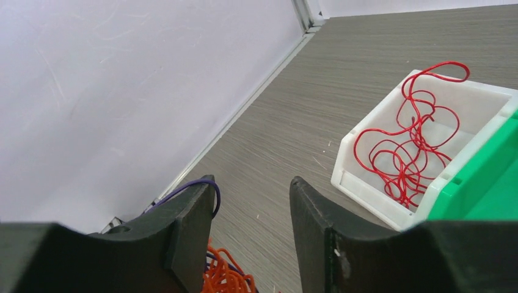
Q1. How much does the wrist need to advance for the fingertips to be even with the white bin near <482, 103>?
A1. Roughly 141 millimeters

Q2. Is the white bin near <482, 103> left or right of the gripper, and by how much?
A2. Right 253 millimeters

